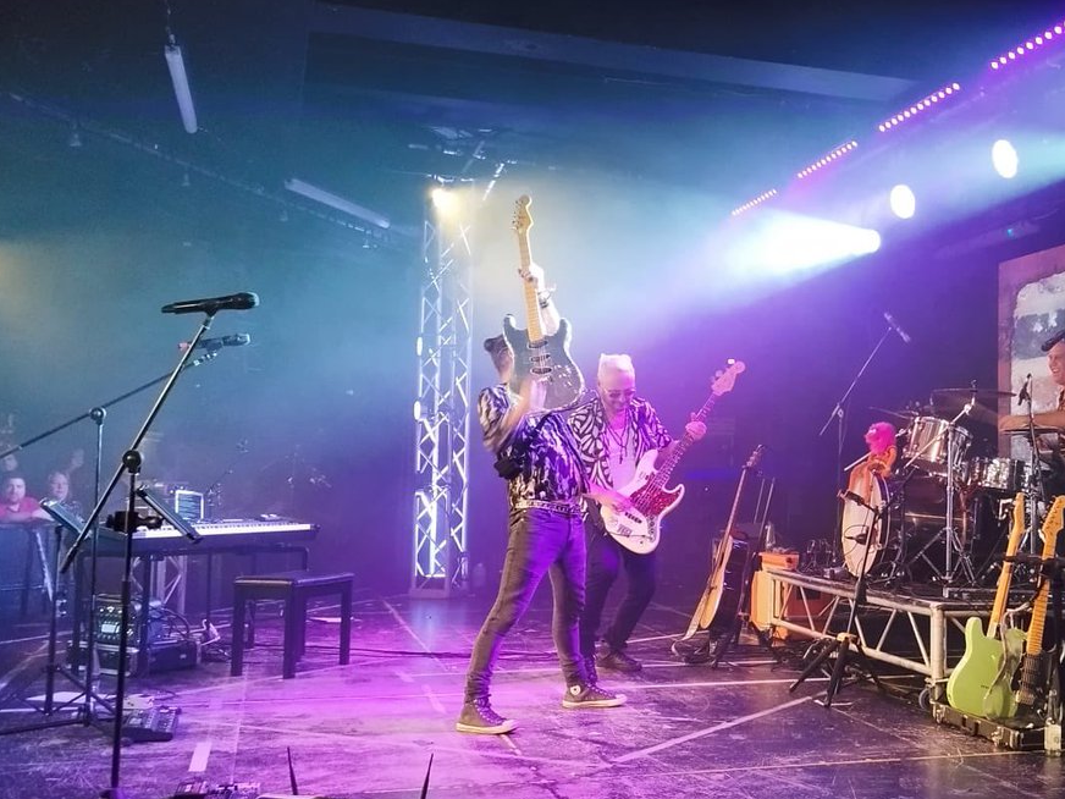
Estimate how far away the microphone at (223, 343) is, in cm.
430.9
